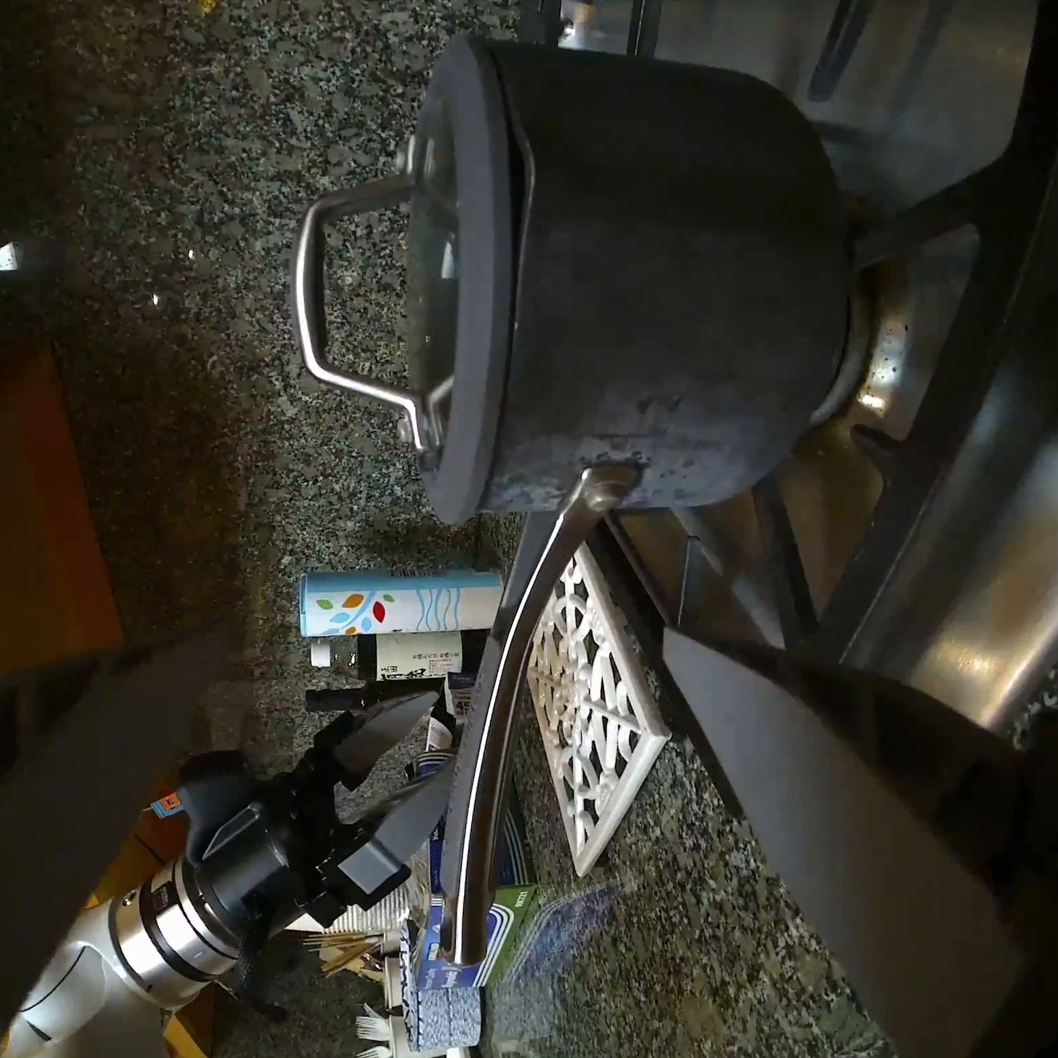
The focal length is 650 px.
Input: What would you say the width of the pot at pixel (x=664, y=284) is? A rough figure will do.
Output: around 16 cm
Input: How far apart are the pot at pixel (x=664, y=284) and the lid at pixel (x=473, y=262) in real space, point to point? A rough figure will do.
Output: around 4 cm
